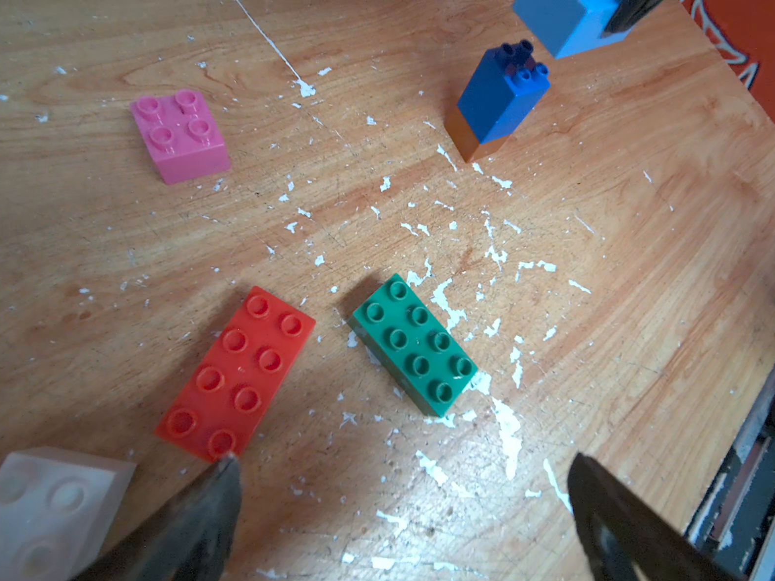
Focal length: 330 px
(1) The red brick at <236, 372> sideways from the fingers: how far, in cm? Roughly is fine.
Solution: 7 cm to the left
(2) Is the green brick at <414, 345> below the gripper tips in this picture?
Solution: no
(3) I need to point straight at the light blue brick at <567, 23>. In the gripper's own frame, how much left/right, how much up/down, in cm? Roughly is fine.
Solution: 7 cm to the right / 12 cm up
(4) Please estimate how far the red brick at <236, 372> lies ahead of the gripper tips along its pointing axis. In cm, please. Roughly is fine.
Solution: 5 cm
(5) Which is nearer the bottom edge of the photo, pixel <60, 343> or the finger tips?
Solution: the finger tips
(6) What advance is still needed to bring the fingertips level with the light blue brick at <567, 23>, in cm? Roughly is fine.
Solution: 10 cm
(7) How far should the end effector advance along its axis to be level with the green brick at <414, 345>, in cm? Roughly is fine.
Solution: 7 cm
